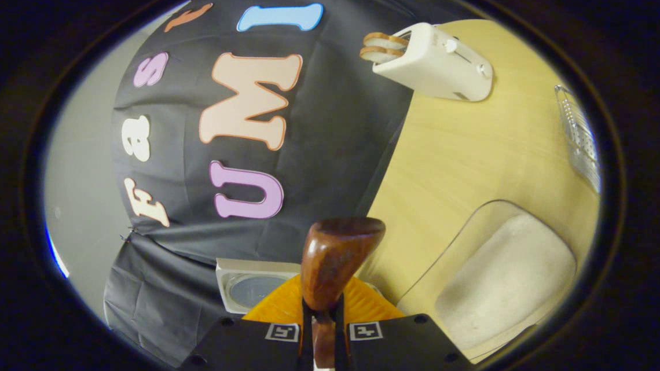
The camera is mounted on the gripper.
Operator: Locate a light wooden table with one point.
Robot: 461,157
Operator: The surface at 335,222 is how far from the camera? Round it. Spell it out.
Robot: eight centimetres
